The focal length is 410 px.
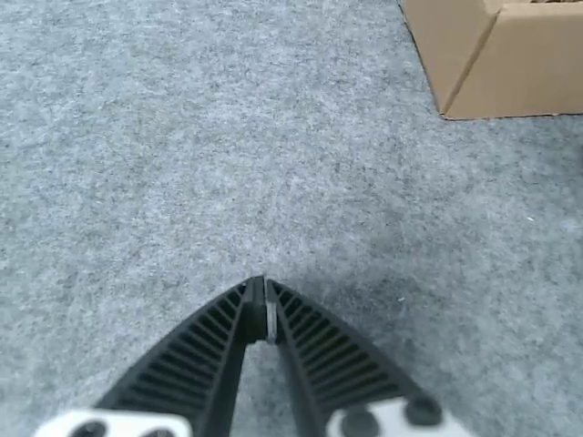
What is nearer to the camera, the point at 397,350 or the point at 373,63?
the point at 397,350

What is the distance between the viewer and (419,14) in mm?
250

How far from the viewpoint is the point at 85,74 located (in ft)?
0.761

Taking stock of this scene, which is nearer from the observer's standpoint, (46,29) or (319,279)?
(319,279)

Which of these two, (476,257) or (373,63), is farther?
(373,63)

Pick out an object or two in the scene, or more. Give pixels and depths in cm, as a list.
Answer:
- box [492, 55]: 19.9 cm

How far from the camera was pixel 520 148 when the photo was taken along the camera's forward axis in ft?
0.735

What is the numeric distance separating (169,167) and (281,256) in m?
0.073

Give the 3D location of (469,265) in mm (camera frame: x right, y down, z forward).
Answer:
(83, 21, 191)

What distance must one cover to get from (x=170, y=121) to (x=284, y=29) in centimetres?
9.8

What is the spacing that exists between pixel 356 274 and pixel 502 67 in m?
0.127

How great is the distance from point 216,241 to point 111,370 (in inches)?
2.63

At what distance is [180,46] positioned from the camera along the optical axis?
0.246 m

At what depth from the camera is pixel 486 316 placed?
0.591ft

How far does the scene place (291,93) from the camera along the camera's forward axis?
23.5 centimetres

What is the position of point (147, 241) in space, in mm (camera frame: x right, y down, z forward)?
(-65, 10, 188)

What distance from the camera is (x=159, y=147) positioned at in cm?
21.2

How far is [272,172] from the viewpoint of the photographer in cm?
20.8
